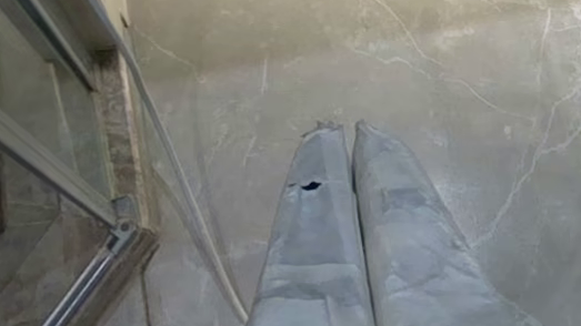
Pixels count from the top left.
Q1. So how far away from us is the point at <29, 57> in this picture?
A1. about 18.9 inches

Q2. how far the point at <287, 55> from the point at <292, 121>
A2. about 3.4 inches

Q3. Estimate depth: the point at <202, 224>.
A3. about 25.6 inches

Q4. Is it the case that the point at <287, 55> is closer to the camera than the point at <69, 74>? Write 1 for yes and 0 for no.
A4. 0

